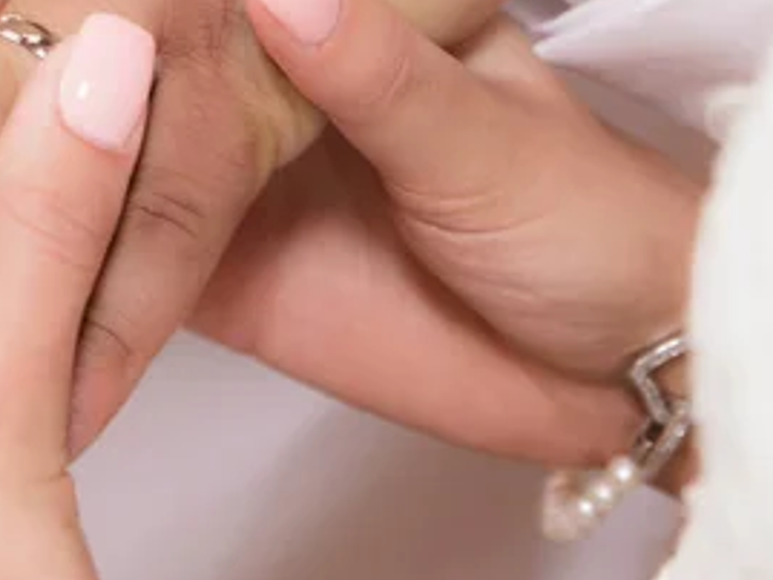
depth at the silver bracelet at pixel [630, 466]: 43.3cm
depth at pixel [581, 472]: 44.1cm
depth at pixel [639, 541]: 49.2cm
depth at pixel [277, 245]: 42.4cm
